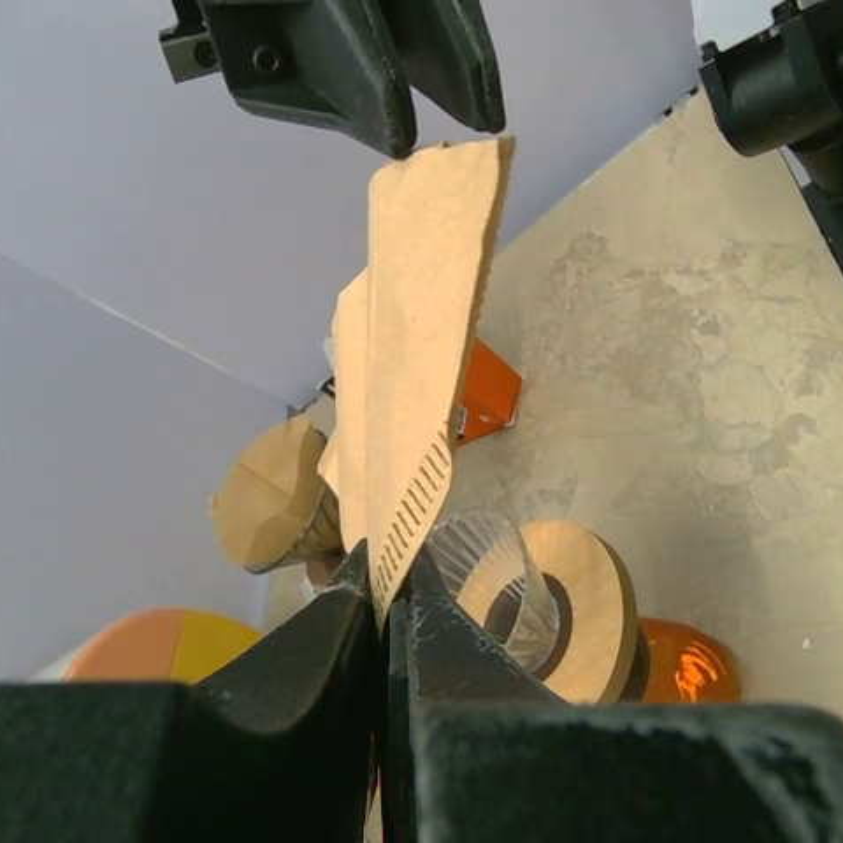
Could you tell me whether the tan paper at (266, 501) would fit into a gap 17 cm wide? Yep.
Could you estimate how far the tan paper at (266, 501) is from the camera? 50.6 cm.
